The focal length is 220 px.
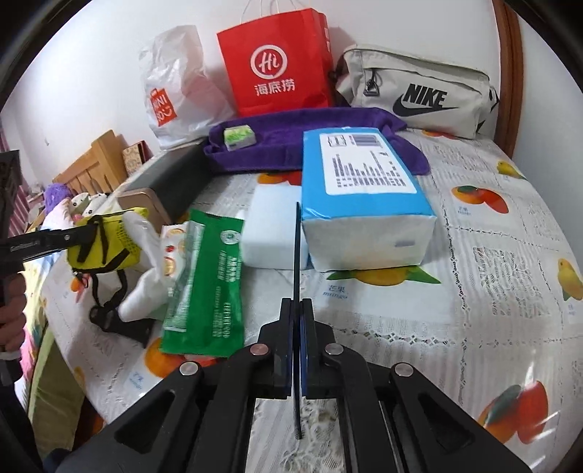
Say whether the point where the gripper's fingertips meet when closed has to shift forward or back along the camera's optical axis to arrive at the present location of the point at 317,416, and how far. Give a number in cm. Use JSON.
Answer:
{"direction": "back", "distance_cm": 2.7}

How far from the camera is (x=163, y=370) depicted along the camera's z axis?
5.04 inches

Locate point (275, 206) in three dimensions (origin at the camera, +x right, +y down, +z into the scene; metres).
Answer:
(-0.017, -0.033, 0.178)

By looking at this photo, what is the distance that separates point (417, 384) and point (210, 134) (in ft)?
1.589

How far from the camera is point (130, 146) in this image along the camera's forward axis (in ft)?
2.439

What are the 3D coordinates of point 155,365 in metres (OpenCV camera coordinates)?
(-0.109, 0.091, 0.131)

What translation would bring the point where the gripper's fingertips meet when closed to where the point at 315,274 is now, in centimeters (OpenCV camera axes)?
(1.4, -1.6, 4.0)

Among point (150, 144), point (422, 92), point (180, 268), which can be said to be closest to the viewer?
point (180, 268)

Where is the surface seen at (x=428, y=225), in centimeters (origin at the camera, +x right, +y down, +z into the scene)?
(8.7, -1.4, 12.9)

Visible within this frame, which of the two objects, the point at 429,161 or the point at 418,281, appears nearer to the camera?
the point at 418,281

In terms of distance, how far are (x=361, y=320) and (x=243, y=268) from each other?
0.336 ft

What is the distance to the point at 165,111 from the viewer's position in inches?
16.11

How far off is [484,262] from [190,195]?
13.46 inches

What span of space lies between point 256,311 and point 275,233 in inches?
2.28

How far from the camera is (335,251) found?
15.1 centimetres

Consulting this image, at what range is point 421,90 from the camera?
11.96 inches

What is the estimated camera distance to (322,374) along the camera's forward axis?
0.070 metres

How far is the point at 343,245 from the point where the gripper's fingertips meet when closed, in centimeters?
5.1

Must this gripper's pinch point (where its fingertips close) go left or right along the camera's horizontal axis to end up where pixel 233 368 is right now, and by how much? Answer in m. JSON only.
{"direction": "left", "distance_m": 0.022}

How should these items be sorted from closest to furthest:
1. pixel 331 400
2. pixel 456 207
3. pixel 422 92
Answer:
pixel 331 400 → pixel 456 207 → pixel 422 92

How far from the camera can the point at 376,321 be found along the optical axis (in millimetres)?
137

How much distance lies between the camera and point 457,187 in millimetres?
220

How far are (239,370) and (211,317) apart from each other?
0.262ft

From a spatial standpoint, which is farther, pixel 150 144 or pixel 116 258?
pixel 150 144

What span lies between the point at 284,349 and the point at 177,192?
243 millimetres

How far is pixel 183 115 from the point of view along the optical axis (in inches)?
16.60

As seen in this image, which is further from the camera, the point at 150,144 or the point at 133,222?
the point at 150,144
